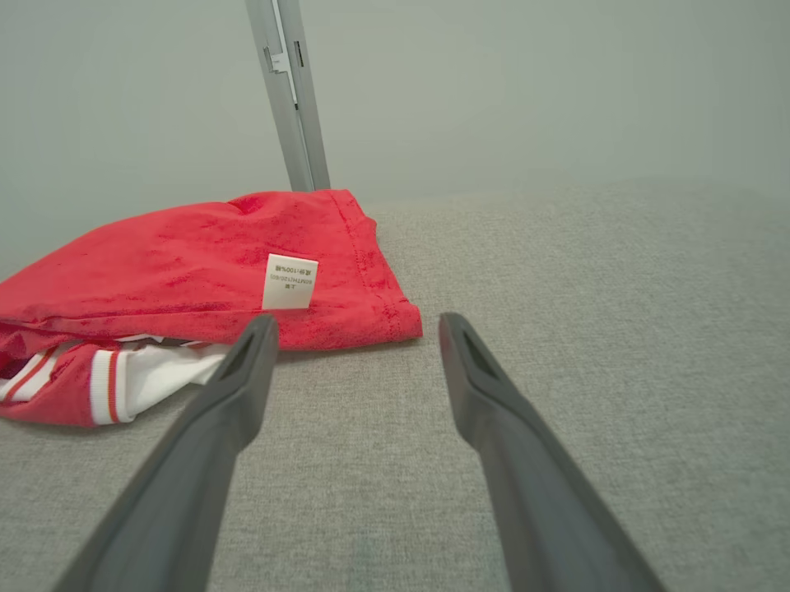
Tell me how far it is between the garment located at (30, 356) and the white care label located at (290, 272). Round it. Spell it out.
sixteen centimetres
The white care label less wide than 6 centimetres? Write 1 for yes and 0 for no.
1
